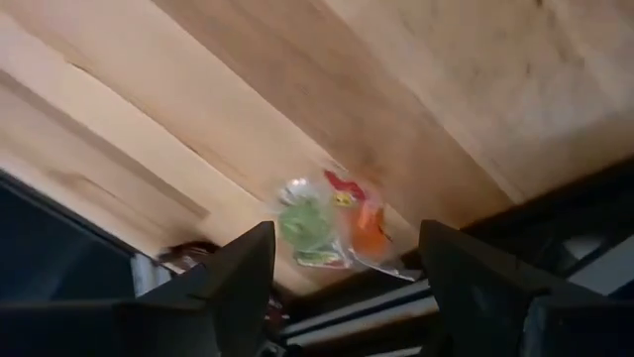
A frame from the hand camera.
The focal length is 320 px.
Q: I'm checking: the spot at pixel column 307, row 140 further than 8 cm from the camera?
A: yes
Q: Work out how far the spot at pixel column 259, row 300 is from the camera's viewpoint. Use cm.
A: 8.5 cm
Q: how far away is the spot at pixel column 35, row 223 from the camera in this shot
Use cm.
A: 24.8 cm
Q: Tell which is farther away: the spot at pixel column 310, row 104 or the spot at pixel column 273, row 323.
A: the spot at pixel column 273, row 323
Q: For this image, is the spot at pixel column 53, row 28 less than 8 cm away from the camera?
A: no
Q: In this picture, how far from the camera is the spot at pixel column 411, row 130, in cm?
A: 12.5 cm
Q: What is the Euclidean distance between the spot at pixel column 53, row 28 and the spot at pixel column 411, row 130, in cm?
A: 15.0 cm
